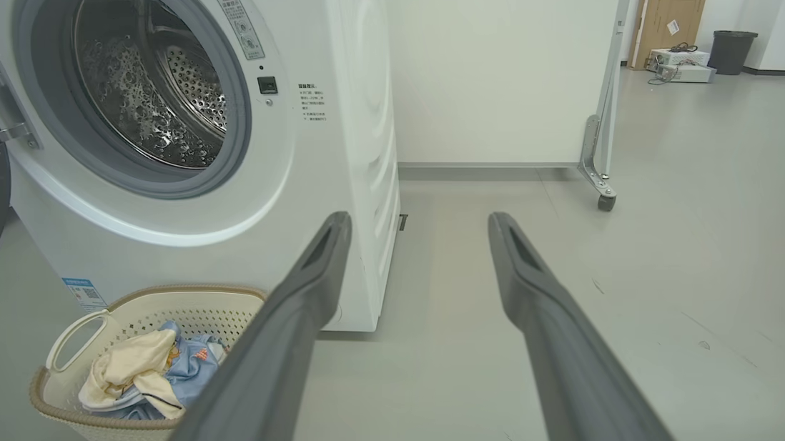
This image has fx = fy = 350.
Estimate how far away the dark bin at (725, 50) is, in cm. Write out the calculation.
Physical size: about 23.1 cm
Opposite edges: (711, 48), (747, 55)
Apparent size = sqrt((747 - 711)^2 + (55 - 48)^2) = 37 px
Distance = focal length * physical size / apparent size = 350 * 23.1 / 37 = 218.5 cm
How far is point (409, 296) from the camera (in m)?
0.73
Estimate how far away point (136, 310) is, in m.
0.57
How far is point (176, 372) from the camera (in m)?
0.50
